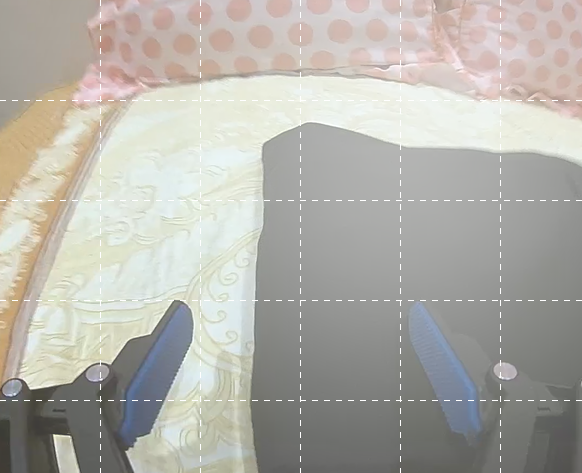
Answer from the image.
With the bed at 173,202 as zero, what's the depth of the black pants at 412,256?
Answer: -66 mm
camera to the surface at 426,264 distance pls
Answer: 151 mm
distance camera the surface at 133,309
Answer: 163 mm
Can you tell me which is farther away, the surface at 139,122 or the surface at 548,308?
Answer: The surface at 139,122
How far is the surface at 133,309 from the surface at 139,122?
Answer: 222 mm
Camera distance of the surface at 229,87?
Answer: 347 mm
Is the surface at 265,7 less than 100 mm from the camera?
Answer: No
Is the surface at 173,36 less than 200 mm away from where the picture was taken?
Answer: No
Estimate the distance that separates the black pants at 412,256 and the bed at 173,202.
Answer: 158 mm
